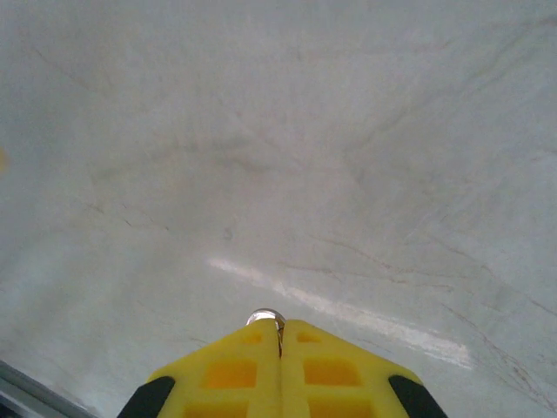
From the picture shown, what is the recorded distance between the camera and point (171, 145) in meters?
0.184

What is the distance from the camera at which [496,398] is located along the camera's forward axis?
0.149 metres

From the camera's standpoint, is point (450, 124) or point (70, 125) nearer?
point (450, 124)

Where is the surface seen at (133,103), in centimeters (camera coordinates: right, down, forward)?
(-7.8, -5.9, 18.8)

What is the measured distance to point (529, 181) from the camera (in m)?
0.132

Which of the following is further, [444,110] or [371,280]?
[371,280]

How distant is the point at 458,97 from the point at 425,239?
6.0 centimetres

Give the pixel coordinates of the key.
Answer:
(265, 315)

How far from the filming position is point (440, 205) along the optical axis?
0.144 metres

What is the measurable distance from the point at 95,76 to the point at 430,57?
0.176m

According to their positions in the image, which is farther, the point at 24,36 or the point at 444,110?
the point at 24,36

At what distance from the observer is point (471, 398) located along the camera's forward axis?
152mm

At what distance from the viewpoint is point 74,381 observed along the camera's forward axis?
0.243m

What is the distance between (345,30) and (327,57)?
0.042 feet

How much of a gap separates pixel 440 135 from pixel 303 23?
0.077m

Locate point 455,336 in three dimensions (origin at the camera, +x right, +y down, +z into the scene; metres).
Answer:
(0.080, 0.056, 0.151)

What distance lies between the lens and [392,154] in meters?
0.148

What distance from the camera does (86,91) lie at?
198 millimetres
